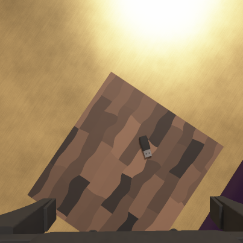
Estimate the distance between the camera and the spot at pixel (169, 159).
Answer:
16.7 in, roughly.
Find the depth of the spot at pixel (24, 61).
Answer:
Close to 17.4 in.
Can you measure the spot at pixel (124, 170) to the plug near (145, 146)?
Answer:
2.2 in
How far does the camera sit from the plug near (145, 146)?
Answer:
16.5 in.
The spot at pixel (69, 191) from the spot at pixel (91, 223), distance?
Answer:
Just about 2.6 in.
